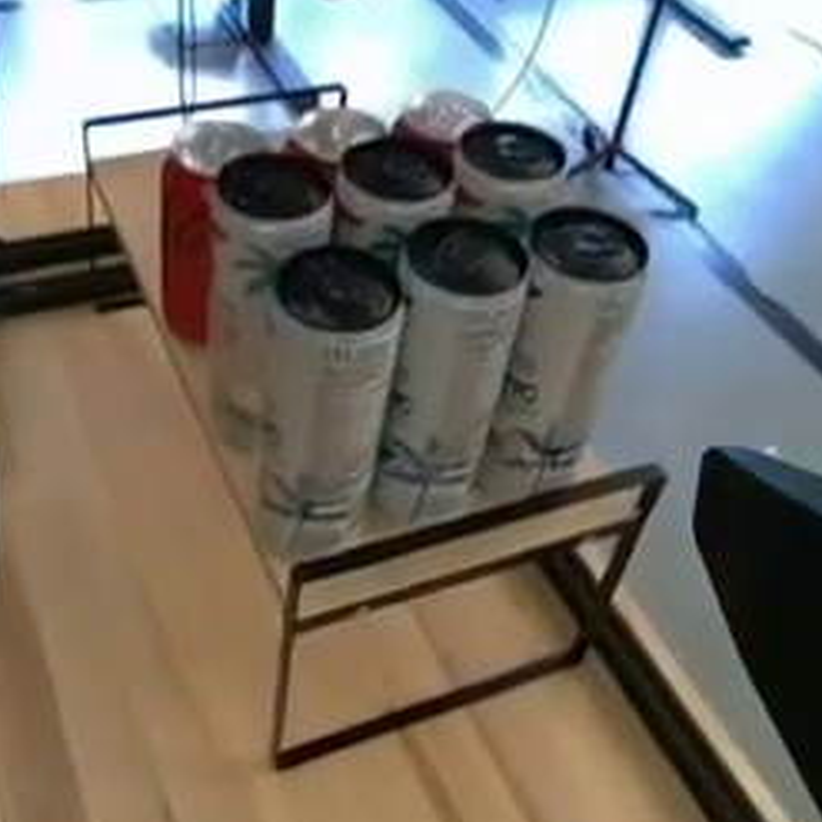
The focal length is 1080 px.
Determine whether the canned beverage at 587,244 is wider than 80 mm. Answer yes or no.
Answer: No.
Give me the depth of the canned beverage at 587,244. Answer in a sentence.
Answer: The canned beverage at 587,244 appears at a camera distance of 486 mm.
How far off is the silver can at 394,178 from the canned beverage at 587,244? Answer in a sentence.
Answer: A string stretched from the canned beverage at 587,244 to the silver can at 394,178 would measure 95 mm.
